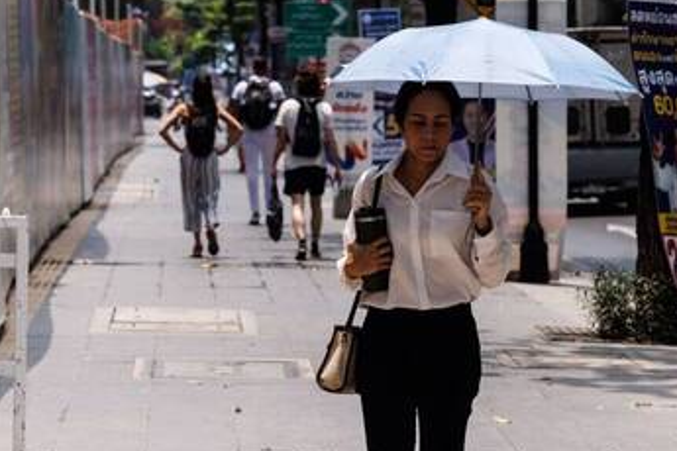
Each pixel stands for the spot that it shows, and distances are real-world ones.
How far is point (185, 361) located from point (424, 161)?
7046mm

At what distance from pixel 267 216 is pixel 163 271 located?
4.54 m

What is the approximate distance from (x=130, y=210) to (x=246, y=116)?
548 cm

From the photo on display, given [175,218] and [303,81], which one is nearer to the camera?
[303,81]

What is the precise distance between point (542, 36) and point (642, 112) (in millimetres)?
7976

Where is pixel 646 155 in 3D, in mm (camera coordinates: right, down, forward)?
(2168, -491, 16605)

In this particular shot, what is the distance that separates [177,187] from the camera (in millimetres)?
37815

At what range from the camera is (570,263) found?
24030 millimetres

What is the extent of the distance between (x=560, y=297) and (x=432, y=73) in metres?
12.3

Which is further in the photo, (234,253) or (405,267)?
(234,253)

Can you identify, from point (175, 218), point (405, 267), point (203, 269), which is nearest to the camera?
point (405, 267)

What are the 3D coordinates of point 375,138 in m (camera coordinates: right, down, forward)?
(0.39, -0.92, 24.79)

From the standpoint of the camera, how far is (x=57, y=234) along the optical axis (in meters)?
25.5

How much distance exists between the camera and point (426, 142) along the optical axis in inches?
285

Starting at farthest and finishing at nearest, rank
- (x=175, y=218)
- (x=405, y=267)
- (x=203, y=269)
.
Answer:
(x=175, y=218) > (x=203, y=269) > (x=405, y=267)

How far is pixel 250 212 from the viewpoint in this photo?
30.7 m

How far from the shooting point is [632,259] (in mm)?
24595

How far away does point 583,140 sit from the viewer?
32338mm

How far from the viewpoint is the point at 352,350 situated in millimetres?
7192

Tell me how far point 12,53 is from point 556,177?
5.16 metres

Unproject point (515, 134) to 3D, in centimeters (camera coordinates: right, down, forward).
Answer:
(159, -82, 2121)

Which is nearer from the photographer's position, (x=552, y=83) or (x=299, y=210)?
(x=552, y=83)

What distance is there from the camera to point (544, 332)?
16632mm
